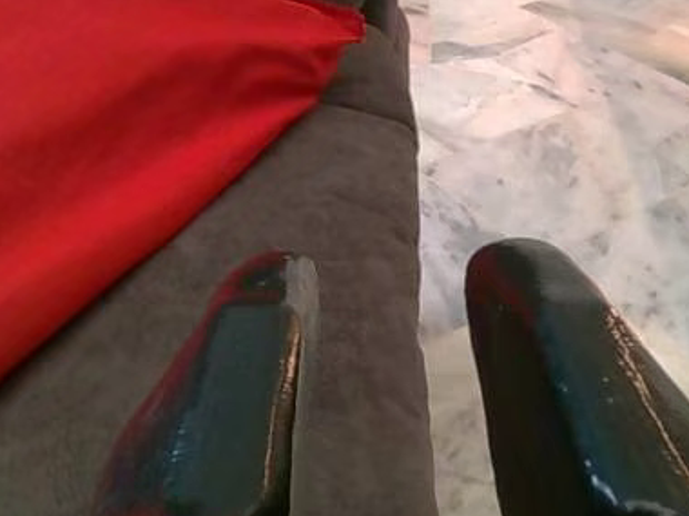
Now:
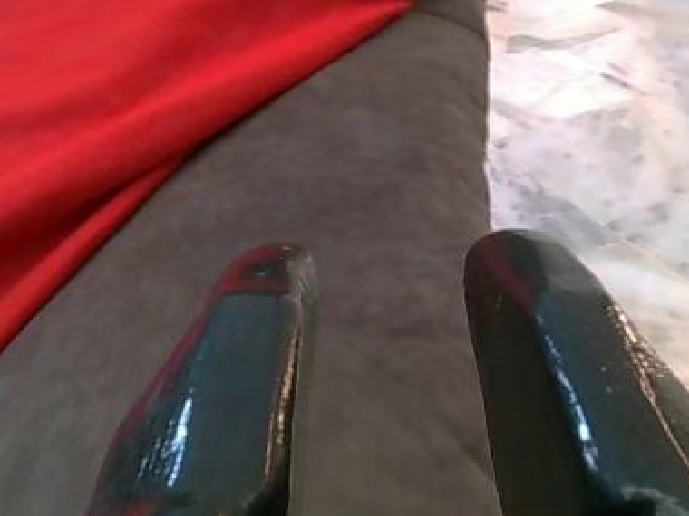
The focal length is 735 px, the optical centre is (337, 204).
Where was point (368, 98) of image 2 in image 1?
hidden
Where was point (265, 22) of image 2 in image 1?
[114, 157]
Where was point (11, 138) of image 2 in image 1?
out of view
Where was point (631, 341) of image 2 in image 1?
on the gripper
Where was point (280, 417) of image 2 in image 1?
on the gripper
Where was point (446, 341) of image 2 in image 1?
out of view
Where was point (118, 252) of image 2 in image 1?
out of view
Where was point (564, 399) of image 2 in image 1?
on the gripper
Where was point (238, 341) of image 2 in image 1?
on the gripper
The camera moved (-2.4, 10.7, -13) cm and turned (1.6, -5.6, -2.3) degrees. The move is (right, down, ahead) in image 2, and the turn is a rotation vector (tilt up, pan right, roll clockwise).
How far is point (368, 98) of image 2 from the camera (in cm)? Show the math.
Match in image 1: hidden, so can't triangulate
Depth ≈ 46.5 cm
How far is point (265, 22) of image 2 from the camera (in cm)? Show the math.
Match in image 1: (114, 157)
Lens distortion: small
Without the rotation = (114, 157) rotated by (-1.6, 5.6, 2.3) degrees = (192, 171)
Parallax in y = 171 − 22 = 149 px
Pixels from centre = 171 − 204 = -33 px
Depth = (focal length × move down − pixels from centre × move ahead) ÷ parallax = (735 × 10.7 − (-33) × (-13)) ÷ 149 = (7864.5 − 429) ÷ 149 = 7435.5 ÷ 149 = 49.9 cm
